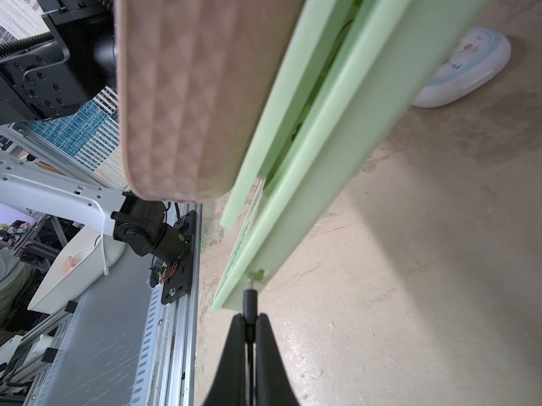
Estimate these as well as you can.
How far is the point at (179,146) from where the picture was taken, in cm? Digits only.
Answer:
7.2
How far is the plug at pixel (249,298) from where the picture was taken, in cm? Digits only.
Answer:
9.4
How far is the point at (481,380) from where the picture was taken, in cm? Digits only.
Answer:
17.4
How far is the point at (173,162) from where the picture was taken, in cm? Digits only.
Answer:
7.6
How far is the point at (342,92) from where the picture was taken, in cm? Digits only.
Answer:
5.5
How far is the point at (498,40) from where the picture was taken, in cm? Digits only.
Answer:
27.8
